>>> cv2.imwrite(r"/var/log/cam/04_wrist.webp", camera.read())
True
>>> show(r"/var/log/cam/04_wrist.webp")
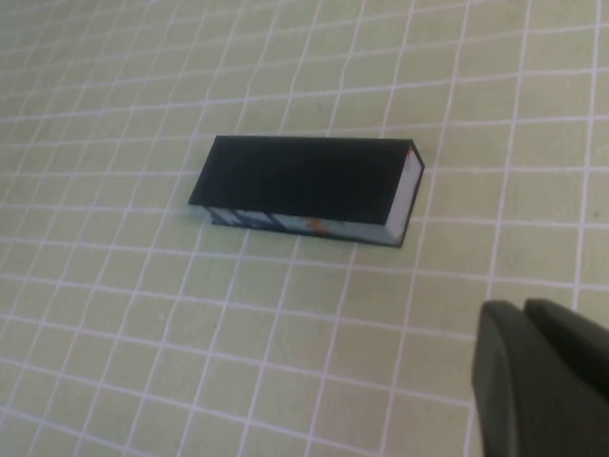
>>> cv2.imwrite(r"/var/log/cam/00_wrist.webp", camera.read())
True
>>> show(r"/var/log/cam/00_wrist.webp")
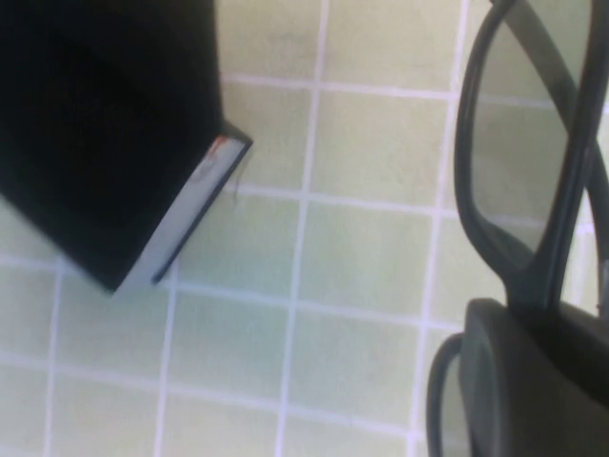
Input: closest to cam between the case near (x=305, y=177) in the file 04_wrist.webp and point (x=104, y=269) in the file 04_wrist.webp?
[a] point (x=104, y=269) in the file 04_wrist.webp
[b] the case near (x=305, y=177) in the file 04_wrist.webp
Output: b
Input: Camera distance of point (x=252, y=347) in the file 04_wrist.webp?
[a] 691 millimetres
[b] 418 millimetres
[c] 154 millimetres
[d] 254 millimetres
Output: b
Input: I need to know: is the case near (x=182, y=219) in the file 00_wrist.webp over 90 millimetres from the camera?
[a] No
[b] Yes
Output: b
